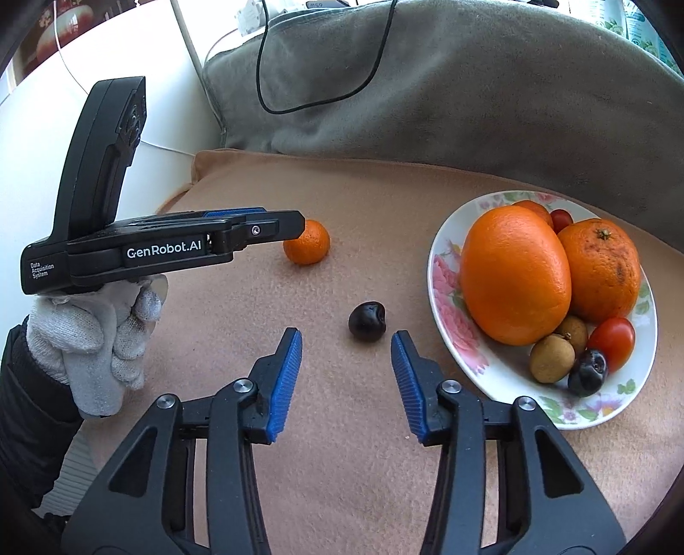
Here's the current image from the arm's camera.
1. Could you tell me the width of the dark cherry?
0.9in
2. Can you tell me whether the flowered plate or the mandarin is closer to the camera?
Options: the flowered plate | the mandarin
the flowered plate
